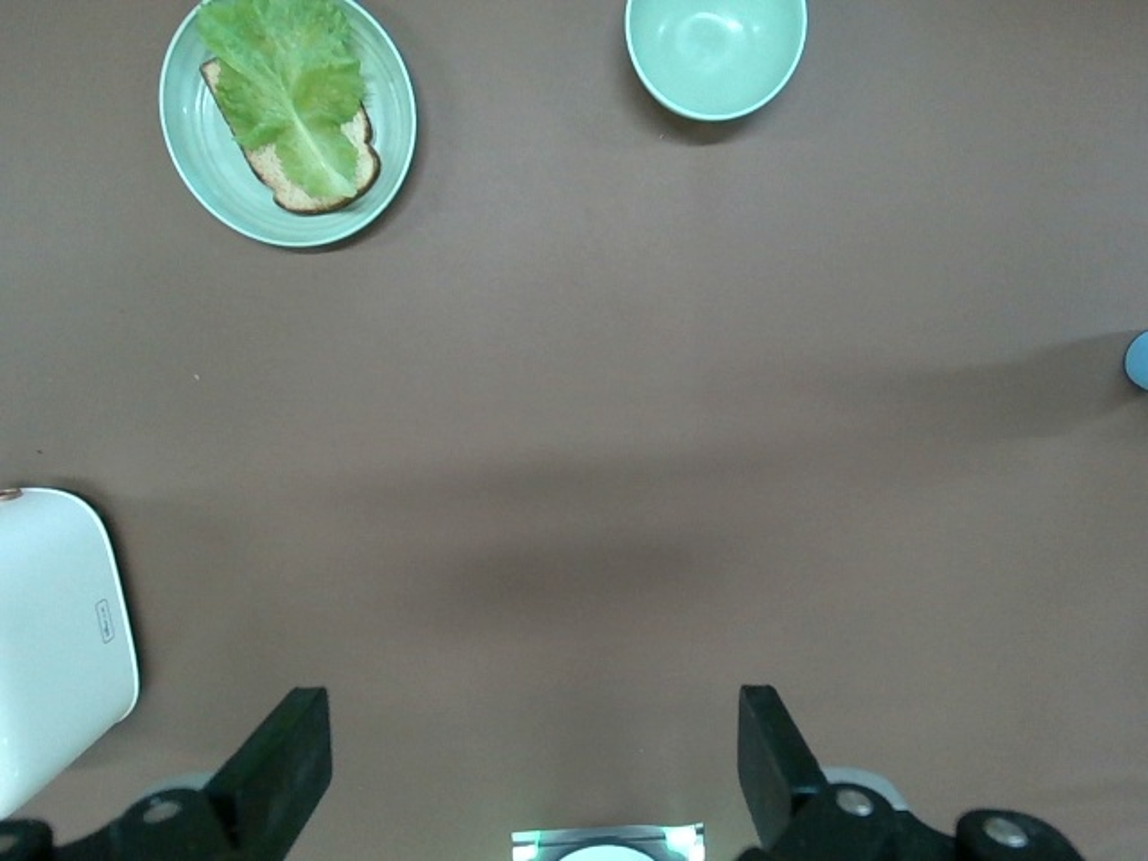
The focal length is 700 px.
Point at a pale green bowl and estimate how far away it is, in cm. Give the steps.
Position in the image: (711, 58)
Endpoints: (634, 60), (797, 60)
Size in pixels = 797 − 634 = 163 px
Real size ≈ 12.3 cm
Distance = focal length × real size / size in pixels = 700 × 12.3 / 163 = 52.8 cm
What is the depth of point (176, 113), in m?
0.54
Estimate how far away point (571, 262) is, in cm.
59.0
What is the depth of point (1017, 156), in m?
0.58
